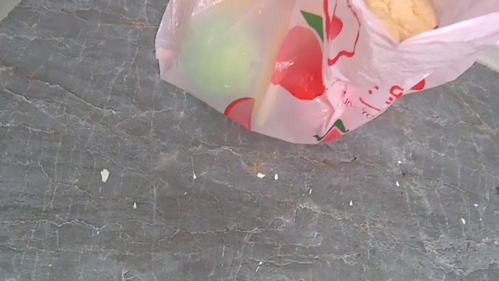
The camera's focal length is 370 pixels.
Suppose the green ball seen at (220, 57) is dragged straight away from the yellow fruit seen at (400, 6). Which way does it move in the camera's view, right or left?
Left.

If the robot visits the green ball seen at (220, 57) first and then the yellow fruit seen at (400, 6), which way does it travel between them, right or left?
Right.

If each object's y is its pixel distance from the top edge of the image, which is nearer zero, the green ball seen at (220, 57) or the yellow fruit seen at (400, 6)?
The yellow fruit.

